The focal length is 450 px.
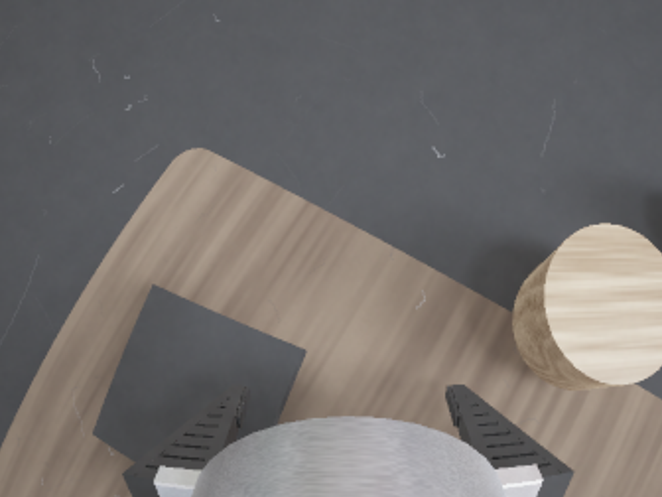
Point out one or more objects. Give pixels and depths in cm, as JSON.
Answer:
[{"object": "cylinder", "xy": [597, 310], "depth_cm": 11.5}, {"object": "tile", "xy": [192, 373], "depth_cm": 15.0}]

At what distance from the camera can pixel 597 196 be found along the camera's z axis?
0.163 metres

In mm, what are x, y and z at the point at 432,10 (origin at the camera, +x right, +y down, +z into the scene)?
(51, -123, 206)

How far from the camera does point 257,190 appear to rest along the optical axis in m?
0.180

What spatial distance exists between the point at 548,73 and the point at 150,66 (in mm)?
202

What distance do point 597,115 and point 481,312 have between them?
112 mm

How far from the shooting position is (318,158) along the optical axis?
0.182 meters

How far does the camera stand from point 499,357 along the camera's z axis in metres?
0.147

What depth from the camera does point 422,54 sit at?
0.196m

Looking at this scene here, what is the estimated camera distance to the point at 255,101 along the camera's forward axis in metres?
0.197

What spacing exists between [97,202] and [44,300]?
0.171 ft

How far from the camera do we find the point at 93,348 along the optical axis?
0.165 meters

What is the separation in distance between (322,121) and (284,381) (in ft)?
0.356

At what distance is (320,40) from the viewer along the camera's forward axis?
0.675 feet

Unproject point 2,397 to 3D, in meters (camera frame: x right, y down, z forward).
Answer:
(-0.154, 0.067, 0.163)
